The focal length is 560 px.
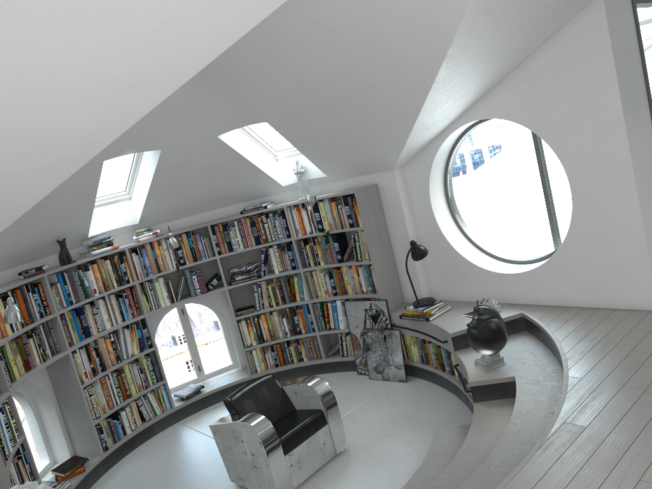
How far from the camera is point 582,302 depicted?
4.86 meters

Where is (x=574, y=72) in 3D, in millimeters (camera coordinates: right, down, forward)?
(1933, -1205, 4398)

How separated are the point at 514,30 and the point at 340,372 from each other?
4.22 meters

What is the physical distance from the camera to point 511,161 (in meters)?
24.2

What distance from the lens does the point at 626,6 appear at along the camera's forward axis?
4376 mm

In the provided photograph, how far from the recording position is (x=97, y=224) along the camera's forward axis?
239 inches

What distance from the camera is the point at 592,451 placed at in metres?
2.92

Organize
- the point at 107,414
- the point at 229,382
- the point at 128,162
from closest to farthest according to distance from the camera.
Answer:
the point at 107,414, the point at 229,382, the point at 128,162

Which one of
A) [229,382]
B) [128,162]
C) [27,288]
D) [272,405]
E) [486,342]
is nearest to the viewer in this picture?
[486,342]

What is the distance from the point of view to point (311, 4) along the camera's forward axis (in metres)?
3.43

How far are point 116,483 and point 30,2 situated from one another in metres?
4.88

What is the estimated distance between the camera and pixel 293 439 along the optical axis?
14.7ft

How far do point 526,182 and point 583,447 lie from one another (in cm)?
2242

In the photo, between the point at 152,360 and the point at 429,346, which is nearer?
the point at 429,346

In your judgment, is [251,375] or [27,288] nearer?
[27,288]

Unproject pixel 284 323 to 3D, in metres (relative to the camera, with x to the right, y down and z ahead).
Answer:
(-0.48, 1.14, 6.66)

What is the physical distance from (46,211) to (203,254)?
186 cm

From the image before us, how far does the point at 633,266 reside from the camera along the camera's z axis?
4.47m

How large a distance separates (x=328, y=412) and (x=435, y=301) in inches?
65.0

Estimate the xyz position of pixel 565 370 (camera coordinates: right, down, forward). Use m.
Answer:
(1.63, 0.97, 3.84)

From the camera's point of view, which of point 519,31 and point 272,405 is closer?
point 519,31

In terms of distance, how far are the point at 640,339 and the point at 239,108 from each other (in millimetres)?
3715

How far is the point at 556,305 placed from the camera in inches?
199
